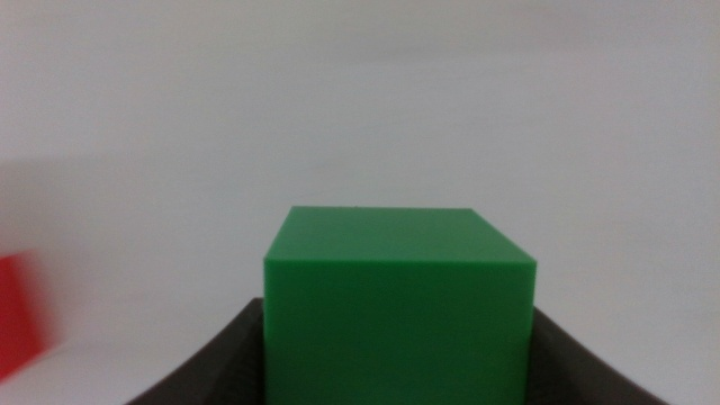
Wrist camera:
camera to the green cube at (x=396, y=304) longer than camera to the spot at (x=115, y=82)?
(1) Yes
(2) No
2
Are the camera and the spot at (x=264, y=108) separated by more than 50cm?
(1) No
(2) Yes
1
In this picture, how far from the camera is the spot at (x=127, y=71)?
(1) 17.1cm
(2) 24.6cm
2
